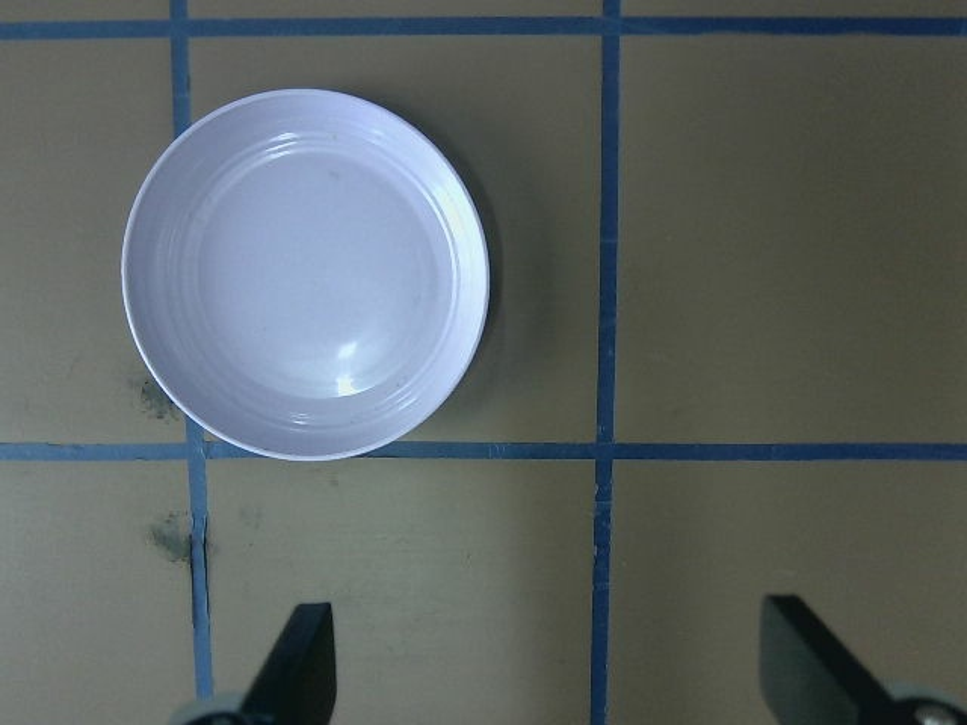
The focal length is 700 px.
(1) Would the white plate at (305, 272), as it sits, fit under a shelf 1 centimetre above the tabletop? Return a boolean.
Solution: false
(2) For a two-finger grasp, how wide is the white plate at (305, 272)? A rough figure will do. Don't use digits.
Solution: twenty centimetres
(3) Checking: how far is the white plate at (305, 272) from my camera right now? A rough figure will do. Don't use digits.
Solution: forty centimetres
